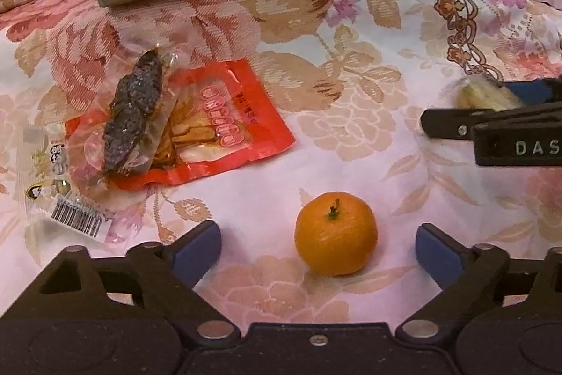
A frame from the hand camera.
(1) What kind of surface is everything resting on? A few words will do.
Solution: A floral-patterned cloth
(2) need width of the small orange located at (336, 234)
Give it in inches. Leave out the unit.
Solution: 1.4
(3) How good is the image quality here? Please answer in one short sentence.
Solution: The picture is fairly clear and well lit, though a little soft and grainy.
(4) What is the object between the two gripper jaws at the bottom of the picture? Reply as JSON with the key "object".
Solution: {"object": "small orange citrus fruit"}
